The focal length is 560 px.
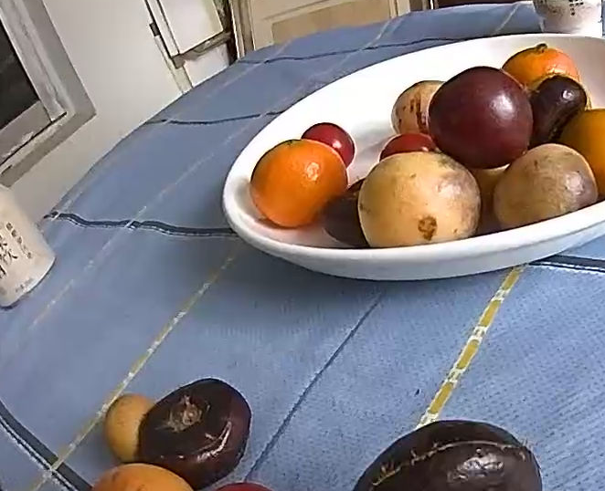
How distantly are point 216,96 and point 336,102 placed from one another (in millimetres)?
315

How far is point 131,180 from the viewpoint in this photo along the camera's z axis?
524 mm

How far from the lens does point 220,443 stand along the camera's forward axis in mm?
182

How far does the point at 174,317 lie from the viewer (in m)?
0.291

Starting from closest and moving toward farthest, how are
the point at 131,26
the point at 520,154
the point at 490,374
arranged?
1. the point at 490,374
2. the point at 520,154
3. the point at 131,26

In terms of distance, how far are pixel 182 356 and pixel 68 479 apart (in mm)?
80

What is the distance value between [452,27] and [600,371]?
484 mm

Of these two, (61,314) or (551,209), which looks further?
(61,314)

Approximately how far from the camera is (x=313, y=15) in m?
1.464

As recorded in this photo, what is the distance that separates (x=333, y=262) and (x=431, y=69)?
8.92 inches

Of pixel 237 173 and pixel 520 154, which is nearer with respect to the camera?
pixel 520 154

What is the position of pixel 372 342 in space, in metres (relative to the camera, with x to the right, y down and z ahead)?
(0.027, 0.037, 0.212)

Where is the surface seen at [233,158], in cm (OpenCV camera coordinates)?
(-5.7, -7.1, 45.0)

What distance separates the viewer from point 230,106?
23.30 inches

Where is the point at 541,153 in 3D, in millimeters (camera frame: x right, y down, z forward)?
(84, -36, 189)

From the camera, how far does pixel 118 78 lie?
148.5 cm

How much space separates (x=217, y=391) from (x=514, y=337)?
4.28 inches

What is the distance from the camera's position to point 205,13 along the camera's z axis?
164.0cm

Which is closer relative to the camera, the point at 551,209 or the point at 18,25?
the point at 551,209

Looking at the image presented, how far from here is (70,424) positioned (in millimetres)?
257

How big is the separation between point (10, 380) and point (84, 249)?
0.451ft

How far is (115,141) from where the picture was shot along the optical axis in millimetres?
1505

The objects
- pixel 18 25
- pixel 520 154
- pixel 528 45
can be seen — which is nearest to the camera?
pixel 520 154
